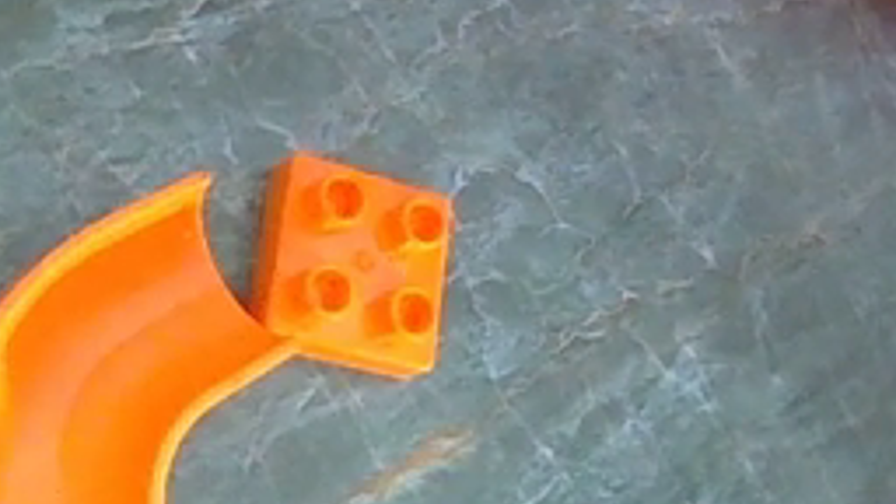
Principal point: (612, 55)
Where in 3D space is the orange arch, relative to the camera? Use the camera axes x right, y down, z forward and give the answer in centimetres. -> -7.3, 5.4, 19.2
